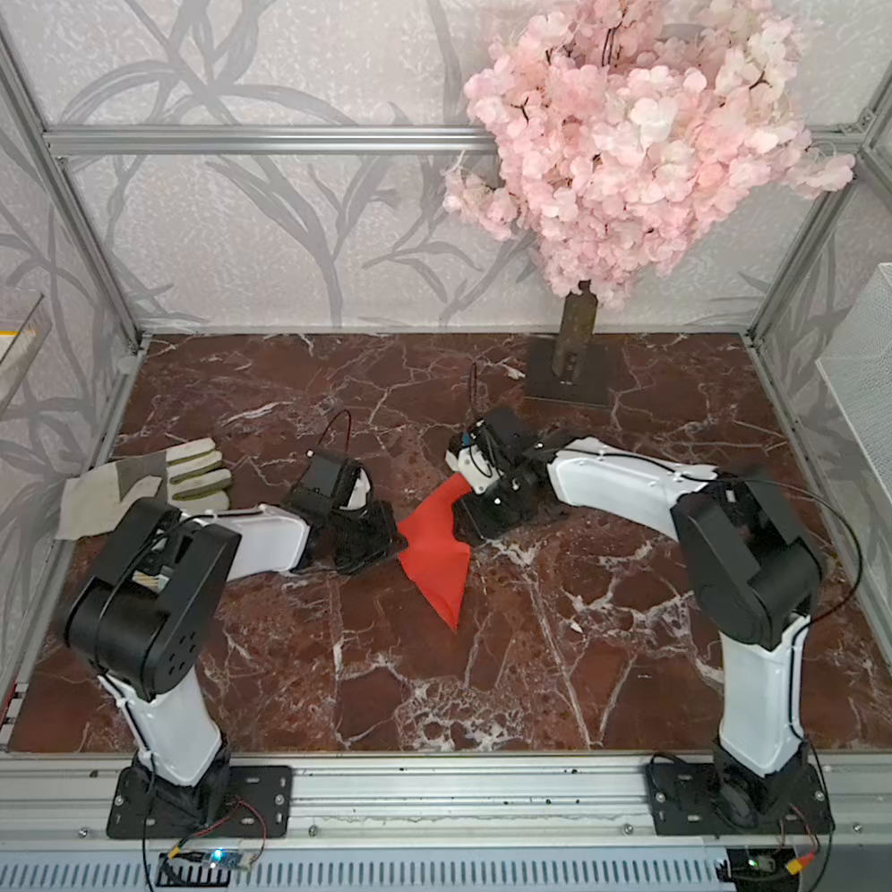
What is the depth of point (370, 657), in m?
0.857
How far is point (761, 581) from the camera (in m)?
0.524
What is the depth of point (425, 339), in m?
1.225
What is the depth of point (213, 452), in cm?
105.1
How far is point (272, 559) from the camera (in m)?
0.650
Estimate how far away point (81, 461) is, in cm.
110.7
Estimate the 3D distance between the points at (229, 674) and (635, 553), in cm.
57.9
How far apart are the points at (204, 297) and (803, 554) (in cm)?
102.7
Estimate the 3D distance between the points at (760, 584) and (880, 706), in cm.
48.9
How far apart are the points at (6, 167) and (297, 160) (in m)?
0.400
